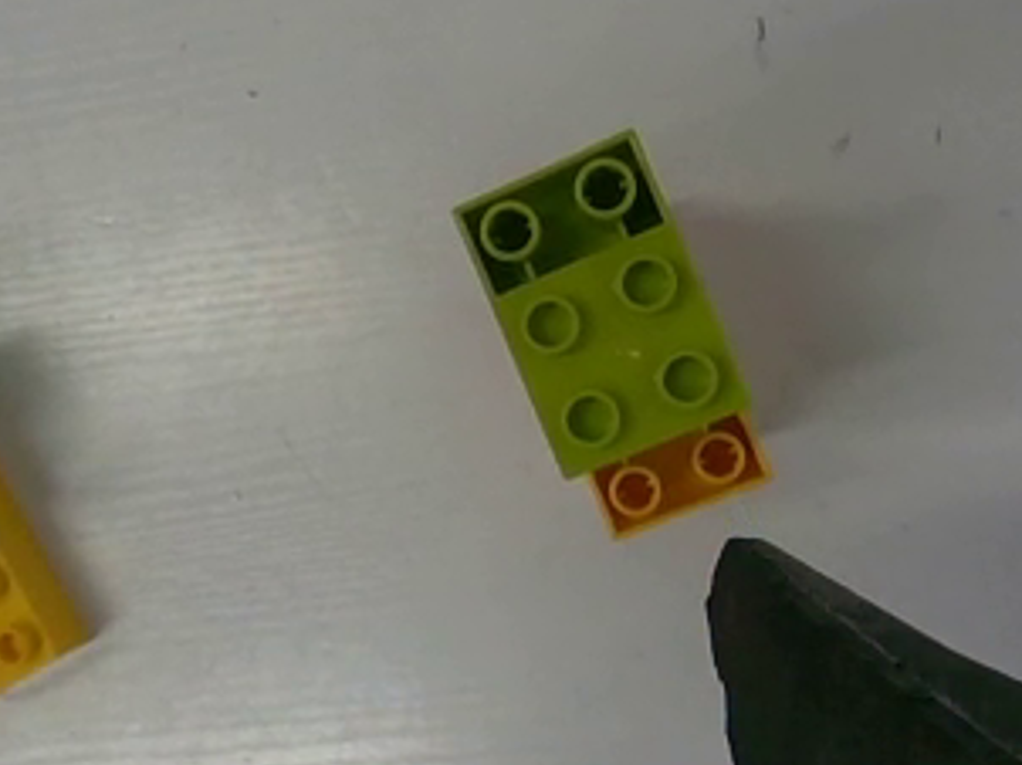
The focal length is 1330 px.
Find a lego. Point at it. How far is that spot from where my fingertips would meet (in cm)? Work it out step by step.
Where the fingertips would meet: at (323, 568), depth ≈ 14.9 cm
Lego: at (708, 462), depth ≈ 24.5 cm
Ahead = object depth - fingertip depth = 24.5 - 14.9 = 9.6 cm
Right of the fingertips ≈ 6.7 cm
Down from the fingertips ≈ -0.8 cm
Straight-line distance = sqrt(ahead^2 + right^2 + down^2) = sqrt(9.6^2 + 6.7^2 + (-0.8)^2) = 11.7 cm
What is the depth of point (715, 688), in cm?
29.8
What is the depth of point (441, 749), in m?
0.312
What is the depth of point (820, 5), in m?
0.287
